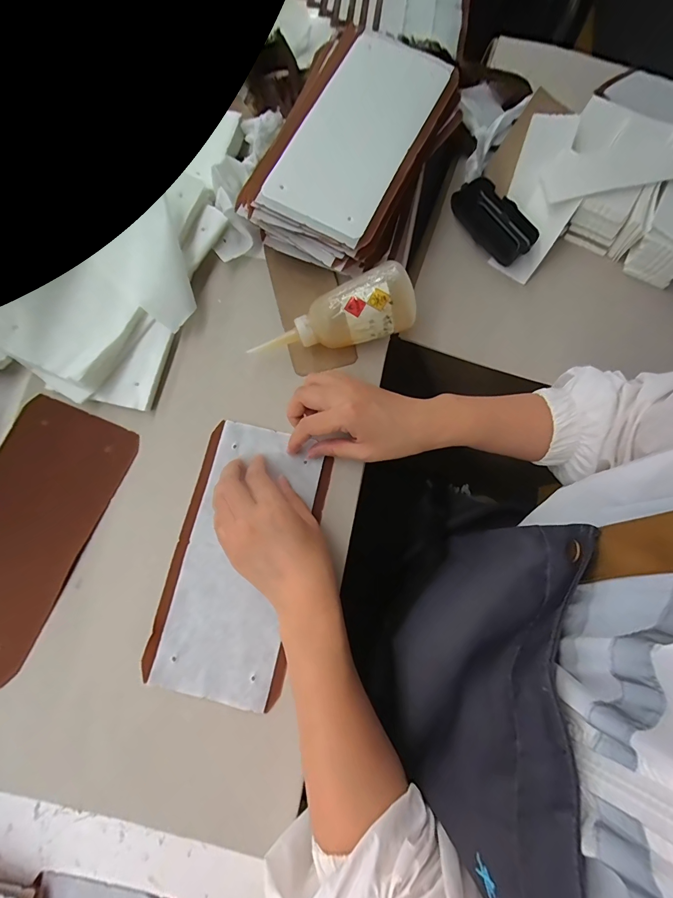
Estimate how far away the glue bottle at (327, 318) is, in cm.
37.3
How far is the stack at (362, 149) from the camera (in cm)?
41.8
